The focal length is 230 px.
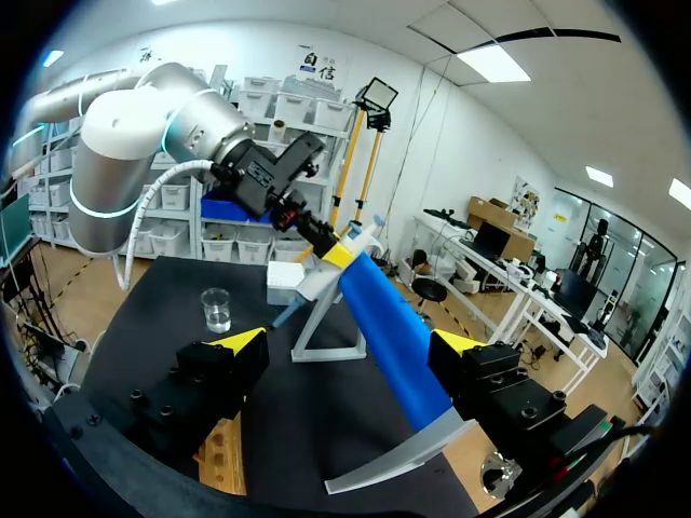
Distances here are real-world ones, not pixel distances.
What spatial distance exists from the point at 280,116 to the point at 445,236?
5.826 feet

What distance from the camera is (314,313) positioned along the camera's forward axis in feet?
1.29

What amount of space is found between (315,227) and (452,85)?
125.66 inches

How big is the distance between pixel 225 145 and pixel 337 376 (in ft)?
1.45

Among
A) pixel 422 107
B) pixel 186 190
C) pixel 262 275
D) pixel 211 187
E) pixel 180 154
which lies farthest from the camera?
pixel 422 107

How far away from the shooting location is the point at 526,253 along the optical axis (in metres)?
2.69

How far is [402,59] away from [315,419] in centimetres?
302.3

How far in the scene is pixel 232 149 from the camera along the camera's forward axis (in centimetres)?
20.3

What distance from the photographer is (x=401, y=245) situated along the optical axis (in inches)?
116.40

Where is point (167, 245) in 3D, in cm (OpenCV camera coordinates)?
(-159.7, -6.3, 152.6)

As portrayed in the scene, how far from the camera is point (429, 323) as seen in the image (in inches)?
76.79

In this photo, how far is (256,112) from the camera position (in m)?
1.46

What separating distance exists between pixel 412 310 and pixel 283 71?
2.44 meters

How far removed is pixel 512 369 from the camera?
0.06 m

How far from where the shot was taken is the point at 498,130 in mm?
2622

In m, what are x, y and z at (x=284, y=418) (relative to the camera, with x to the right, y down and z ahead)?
(-0.112, 0.282, 0.301)

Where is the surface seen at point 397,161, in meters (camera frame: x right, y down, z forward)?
(0.543, -1.047, 2.429)

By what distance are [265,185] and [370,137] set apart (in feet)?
7.56

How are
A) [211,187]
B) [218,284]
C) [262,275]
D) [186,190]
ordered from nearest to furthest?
1. [218,284]
2. [262,275]
3. [186,190]
4. [211,187]

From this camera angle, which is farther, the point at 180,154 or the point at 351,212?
the point at 351,212

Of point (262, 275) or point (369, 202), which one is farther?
point (369, 202)

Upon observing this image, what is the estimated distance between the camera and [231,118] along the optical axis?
19.2 centimetres

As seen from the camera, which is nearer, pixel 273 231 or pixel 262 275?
pixel 262 275
